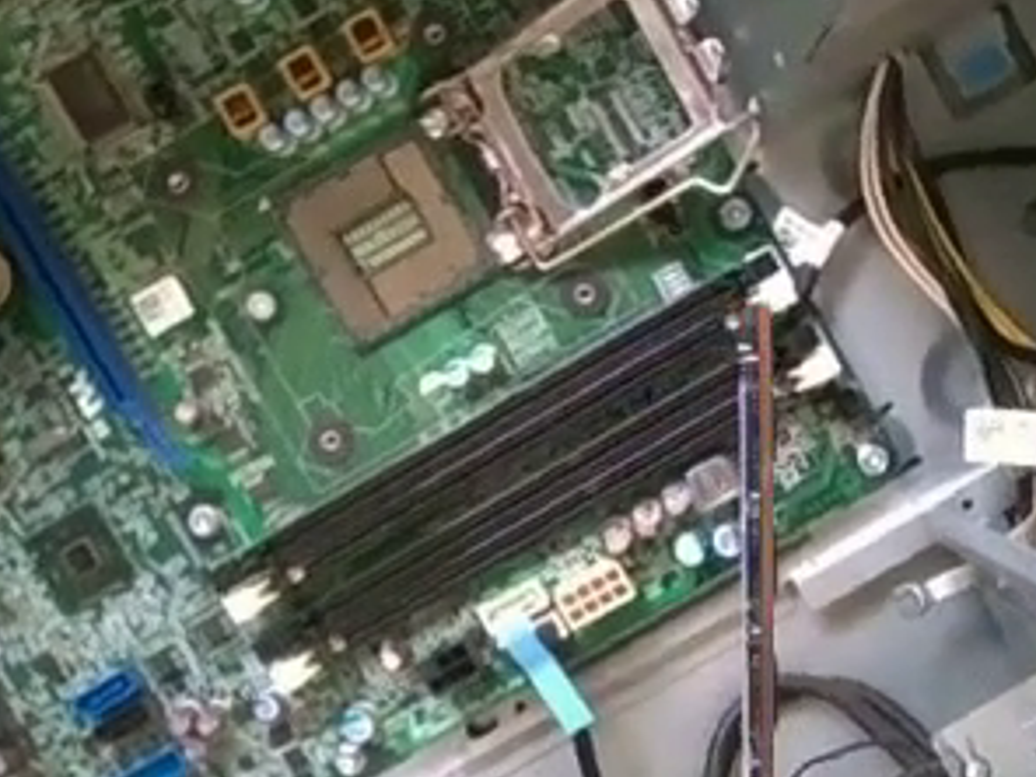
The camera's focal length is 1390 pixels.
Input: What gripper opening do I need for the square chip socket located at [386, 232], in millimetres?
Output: It measures about 39 millimetres.
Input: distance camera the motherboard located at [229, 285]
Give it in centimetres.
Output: I'd say 35.2 centimetres.
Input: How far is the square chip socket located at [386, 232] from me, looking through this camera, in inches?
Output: Somewhere near 13.8 inches.
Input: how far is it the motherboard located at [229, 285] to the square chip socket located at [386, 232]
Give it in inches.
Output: Straight line: 1.7 inches.
